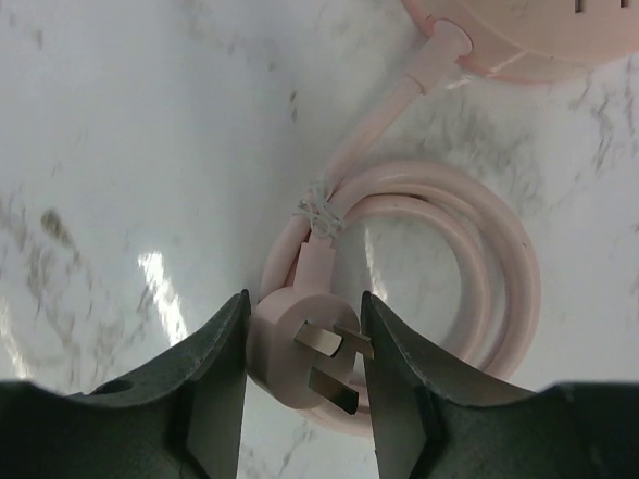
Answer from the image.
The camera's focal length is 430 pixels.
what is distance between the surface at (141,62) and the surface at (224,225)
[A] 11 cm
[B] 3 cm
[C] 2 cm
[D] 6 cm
[D] 6 cm
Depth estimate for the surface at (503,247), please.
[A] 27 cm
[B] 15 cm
[B] 15 cm
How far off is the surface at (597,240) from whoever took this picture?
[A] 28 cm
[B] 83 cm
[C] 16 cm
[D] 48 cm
[C] 16 cm
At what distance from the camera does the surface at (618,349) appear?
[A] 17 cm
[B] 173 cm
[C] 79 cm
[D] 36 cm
[A] 17 cm
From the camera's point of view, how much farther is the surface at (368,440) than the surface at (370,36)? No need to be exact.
2 cm
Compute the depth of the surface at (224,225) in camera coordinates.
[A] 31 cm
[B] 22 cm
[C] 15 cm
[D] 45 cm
[C] 15 cm
